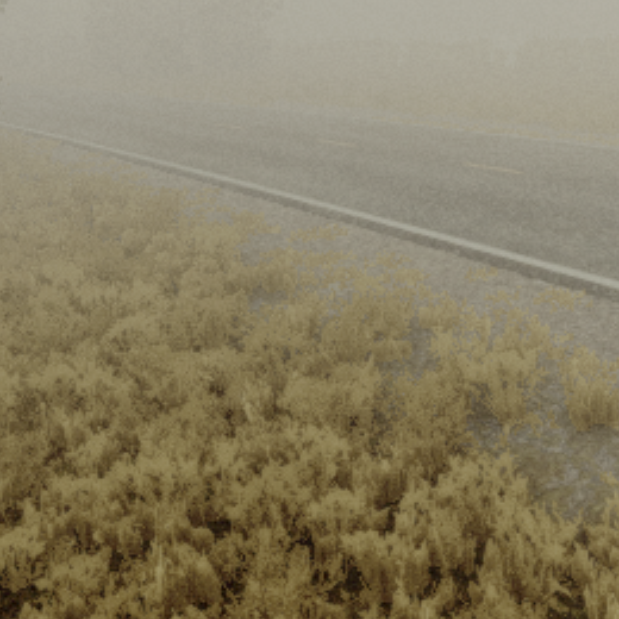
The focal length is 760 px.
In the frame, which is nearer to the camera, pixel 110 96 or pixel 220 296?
pixel 220 296

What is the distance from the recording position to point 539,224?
11.6 metres

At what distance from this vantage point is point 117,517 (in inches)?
242

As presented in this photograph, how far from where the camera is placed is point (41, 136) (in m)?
24.5

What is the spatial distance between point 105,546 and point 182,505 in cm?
66

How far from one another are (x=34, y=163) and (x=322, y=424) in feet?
48.5

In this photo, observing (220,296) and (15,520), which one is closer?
(15,520)

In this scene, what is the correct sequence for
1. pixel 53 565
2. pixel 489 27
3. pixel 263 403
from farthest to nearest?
pixel 489 27, pixel 263 403, pixel 53 565

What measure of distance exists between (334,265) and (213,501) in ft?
17.7

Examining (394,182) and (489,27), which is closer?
(394,182)

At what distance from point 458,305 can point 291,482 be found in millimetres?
4259

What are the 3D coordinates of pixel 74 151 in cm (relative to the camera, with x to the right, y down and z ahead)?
(-684, -470, 2185)

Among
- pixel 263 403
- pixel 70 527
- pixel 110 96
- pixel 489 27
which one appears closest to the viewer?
pixel 70 527

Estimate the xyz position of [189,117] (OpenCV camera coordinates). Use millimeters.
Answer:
(-4048, -6520, 24920)

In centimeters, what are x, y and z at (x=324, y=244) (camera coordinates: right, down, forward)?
(25, -112, 1225)

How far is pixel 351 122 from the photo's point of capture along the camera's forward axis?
22112 millimetres

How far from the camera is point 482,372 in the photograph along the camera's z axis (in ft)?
22.6

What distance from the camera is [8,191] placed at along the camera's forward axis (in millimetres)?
16565

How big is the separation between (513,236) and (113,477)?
23.0 feet

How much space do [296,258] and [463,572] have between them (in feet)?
20.7

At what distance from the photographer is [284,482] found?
6373 millimetres

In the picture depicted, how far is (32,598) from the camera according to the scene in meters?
5.96
